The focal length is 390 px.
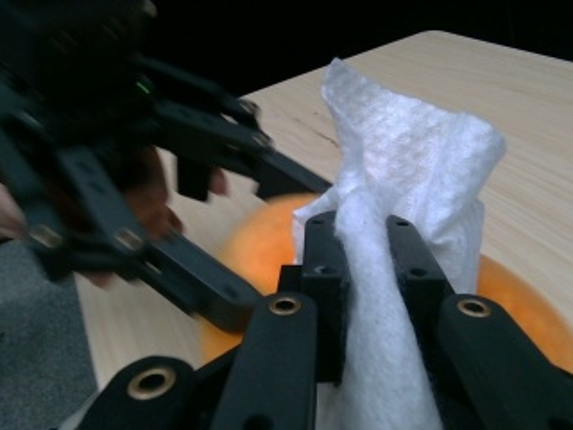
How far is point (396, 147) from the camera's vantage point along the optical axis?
0.441ft

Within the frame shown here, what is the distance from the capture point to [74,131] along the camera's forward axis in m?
0.15

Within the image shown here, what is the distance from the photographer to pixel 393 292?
7.5cm

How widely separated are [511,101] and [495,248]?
235 millimetres

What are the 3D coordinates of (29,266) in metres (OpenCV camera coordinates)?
(-0.902, 0.180, 1.432)

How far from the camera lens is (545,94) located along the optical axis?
0.41 m

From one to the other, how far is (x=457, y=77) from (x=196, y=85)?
0.40 m

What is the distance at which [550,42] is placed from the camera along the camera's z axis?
1.26 m

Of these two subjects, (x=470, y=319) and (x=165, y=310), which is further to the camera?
(x=165, y=310)

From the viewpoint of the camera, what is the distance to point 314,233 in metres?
0.09

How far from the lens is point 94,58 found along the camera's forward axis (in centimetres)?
15.1

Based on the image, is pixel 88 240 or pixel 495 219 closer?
pixel 88 240

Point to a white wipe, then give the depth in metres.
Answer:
[403, 171], 0.132 metres

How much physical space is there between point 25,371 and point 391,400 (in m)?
1.32

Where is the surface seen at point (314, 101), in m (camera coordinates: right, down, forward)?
(0.036, -0.142, 0.485)

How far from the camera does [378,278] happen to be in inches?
3.08

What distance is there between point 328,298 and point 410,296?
0.02m

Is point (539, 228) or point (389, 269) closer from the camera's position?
point (389, 269)
